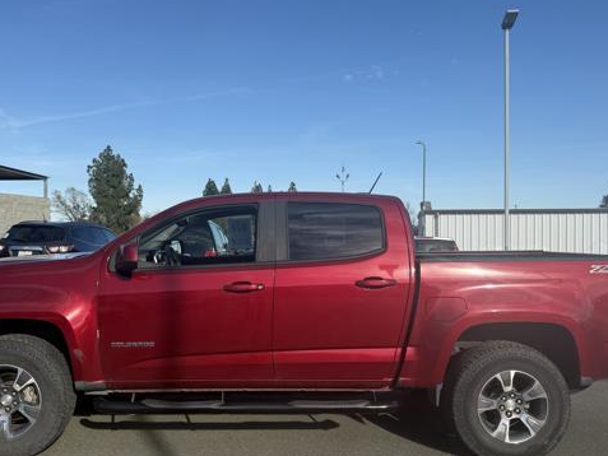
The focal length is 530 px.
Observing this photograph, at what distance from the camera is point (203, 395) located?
13.1 feet

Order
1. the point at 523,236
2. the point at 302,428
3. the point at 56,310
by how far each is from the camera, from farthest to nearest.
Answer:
the point at 523,236 > the point at 302,428 > the point at 56,310

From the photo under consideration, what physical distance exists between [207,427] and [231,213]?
186 centimetres

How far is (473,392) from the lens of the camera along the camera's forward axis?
3973 millimetres

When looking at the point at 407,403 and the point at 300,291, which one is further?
the point at 407,403

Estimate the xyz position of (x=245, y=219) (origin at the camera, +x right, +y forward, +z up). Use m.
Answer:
(-0.47, 4.17, 0.06)

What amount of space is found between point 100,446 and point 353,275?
2.39m

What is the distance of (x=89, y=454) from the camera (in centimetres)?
392

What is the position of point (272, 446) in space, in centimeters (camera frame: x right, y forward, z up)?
(-25, 417, -172)

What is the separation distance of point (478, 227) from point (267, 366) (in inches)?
549

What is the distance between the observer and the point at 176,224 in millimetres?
4143

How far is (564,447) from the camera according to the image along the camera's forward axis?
4.34 meters

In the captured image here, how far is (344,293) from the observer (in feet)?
12.8

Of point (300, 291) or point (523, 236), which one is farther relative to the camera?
point (523, 236)

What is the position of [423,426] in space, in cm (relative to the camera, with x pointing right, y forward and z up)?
(104, 475, -174)

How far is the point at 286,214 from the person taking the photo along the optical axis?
13.5ft

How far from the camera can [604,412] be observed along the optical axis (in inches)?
207

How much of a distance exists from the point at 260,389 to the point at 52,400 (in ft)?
4.94

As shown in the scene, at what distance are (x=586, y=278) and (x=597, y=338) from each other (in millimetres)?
444

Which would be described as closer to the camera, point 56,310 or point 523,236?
point 56,310

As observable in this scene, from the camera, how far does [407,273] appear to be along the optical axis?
3972 millimetres

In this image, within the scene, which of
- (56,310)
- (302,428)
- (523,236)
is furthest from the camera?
(523,236)

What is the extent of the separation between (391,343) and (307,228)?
105 cm
